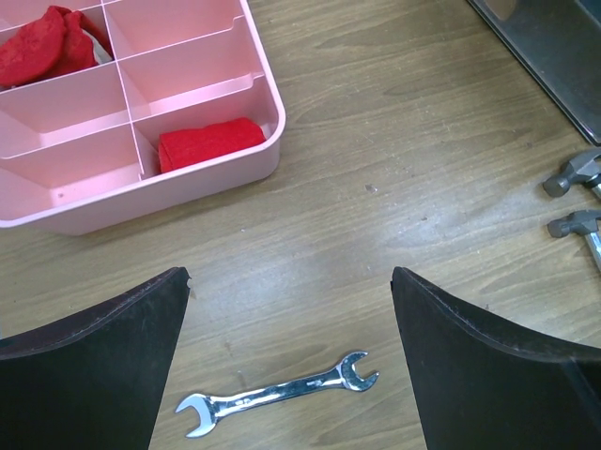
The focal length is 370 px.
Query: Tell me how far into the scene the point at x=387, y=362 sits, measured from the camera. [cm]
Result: Depth: 31.9 centimetres.
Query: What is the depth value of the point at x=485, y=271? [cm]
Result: The depth is 33.6 centimetres.
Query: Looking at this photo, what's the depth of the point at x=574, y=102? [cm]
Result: Close to 35.3 centimetres.
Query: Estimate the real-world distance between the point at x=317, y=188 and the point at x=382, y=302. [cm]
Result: roughly 12.1 centimetres
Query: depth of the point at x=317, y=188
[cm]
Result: 35.3 centimetres.
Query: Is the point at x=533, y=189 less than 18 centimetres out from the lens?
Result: Nope
